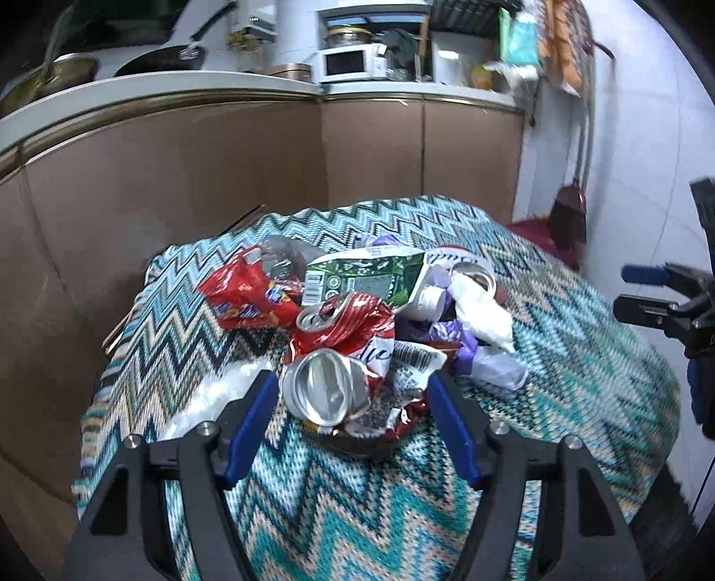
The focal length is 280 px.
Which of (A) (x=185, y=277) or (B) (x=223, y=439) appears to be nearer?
(B) (x=223, y=439)

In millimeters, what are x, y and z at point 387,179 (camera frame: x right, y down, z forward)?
(153, -555, 1162)

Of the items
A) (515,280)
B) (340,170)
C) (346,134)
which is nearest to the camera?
(515,280)

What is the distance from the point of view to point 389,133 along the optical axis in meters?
1.023

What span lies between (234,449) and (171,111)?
55.4cm

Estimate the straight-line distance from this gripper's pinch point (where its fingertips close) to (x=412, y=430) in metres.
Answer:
0.076

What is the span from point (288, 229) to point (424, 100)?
0.945m

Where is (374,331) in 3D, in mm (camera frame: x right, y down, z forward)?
(14, 21, 186)

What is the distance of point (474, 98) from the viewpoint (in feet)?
2.726

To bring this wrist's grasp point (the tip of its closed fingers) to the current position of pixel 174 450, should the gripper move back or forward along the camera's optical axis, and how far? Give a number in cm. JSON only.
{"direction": "back", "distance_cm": 6.9}

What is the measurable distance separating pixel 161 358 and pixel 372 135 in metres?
1.170

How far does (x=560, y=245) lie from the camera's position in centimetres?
69.1

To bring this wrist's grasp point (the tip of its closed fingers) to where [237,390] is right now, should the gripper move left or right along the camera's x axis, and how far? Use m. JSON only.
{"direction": "left", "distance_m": 0.078}

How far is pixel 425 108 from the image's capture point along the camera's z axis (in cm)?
91.6

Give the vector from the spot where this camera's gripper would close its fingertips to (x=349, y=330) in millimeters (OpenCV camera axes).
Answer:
(-3, -14, 59)

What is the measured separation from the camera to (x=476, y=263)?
0.290 metres

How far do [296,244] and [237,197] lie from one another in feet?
1.477

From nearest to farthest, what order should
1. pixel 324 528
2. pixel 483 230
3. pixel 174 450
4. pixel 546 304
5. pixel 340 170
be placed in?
pixel 174 450 → pixel 324 528 → pixel 546 304 → pixel 483 230 → pixel 340 170

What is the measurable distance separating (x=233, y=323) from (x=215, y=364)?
1.65 inches

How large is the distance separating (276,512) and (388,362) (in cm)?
11.9

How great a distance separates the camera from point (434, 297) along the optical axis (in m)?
0.188

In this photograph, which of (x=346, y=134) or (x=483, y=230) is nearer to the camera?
(x=483, y=230)

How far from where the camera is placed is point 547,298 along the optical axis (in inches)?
10.55

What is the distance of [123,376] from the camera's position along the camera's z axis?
0.187 metres

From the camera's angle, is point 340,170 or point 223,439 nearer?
point 223,439

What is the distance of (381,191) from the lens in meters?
1.207

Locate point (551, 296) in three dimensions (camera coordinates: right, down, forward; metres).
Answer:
(0.239, -0.006, 0.270)
